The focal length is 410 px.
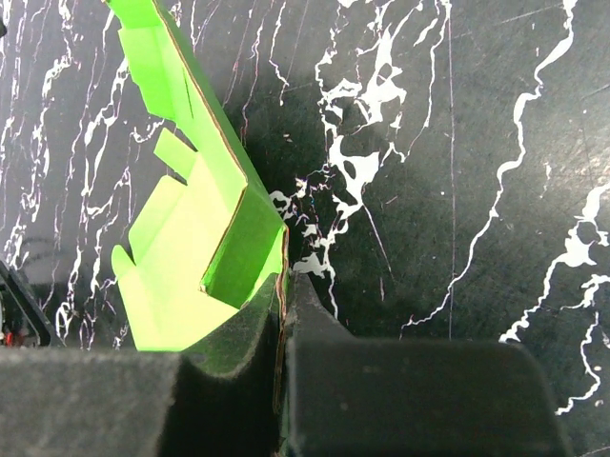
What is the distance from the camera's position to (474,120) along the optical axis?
0.154 m

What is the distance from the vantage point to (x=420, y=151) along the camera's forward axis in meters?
0.167

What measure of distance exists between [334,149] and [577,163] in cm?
9.7

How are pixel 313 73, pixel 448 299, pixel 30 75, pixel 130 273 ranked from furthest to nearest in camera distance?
pixel 30 75 → pixel 130 273 → pixel 313 73 → pixel 448 299

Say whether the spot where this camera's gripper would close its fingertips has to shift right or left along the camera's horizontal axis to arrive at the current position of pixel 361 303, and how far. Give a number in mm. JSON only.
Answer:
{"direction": "right", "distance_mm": 32}

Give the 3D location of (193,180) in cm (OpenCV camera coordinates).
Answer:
(-6.7, -2.9, 25.1)

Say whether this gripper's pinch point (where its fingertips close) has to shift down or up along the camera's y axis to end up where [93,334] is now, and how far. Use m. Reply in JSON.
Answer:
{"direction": "down", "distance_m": 0.067}

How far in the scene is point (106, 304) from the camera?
1.052 feet

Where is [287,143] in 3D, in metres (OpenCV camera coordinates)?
(-0.009, -0.043, 0.210)

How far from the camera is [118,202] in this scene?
1.019ft

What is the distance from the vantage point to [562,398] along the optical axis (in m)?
0.135

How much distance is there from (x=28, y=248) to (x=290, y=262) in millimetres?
351

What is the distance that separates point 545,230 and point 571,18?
7.1 cm

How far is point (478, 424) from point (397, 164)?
0.498 ft

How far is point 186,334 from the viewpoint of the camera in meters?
0.250

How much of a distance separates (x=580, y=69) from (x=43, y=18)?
1.531 feet

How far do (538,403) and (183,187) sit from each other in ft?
0.819

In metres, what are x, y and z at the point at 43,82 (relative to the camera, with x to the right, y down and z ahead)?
(-0.255, -0.142, 0.402)

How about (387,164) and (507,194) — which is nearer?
(507,194)

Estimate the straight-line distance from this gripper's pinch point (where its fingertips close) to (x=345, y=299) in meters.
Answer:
0.048

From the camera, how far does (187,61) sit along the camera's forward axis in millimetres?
178

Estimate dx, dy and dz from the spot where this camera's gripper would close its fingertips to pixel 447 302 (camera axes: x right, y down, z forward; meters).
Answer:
(0.062, 0.010, 0.010)

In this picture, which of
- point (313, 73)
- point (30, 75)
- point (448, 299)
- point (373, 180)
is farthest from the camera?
point (30, 75)

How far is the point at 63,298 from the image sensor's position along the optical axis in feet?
1.210

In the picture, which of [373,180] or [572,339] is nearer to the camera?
[572,339]

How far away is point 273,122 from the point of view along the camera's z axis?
21.6 centimetres

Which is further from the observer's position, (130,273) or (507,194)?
(130,273)
